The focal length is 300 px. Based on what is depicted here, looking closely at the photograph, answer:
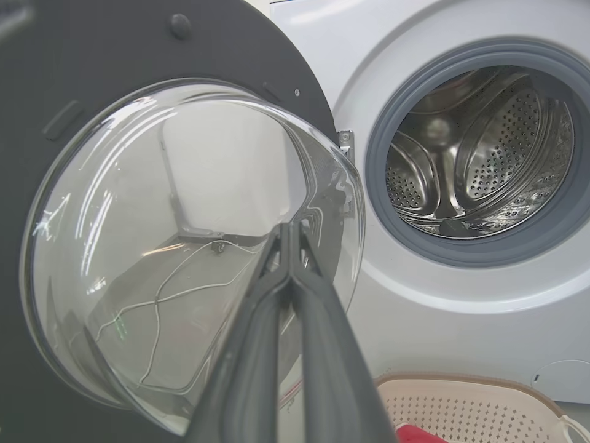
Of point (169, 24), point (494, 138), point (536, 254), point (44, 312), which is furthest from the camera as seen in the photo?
point (494, 138)

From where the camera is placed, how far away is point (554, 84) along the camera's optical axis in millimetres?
382

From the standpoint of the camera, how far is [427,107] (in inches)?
28.86

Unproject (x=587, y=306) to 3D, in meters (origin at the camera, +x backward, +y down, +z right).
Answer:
(-0.460, 0.135, 0.465)

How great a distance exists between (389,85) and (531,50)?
0.176 meters

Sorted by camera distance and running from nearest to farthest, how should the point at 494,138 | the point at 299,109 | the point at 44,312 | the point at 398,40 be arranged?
the point at 44,312
the point at 299,109
the point at 398,40
the point at 494,138

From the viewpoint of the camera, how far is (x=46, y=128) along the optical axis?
0.175m

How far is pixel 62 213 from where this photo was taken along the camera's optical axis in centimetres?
18.2

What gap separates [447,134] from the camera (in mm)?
764

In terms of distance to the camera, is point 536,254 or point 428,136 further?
point 428,136

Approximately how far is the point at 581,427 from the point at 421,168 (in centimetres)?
60.5

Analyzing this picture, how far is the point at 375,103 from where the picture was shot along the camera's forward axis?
1.451 ft

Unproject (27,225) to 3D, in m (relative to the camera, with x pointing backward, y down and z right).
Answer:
(-0.176, 0.002, -0.159)

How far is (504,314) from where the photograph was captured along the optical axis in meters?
0.503

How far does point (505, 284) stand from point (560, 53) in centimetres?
34.8

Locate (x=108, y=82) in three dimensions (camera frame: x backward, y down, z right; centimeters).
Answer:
(-19.1, -9.0, -12.2)

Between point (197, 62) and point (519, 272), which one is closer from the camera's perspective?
point (197, 62)

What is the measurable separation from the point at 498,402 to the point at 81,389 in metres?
0.594

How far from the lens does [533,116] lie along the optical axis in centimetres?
69.0

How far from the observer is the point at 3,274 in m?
0.170

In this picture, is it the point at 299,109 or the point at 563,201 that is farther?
the point at 563,201

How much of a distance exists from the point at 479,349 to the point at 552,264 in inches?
7.78

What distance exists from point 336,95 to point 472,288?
39.6cm
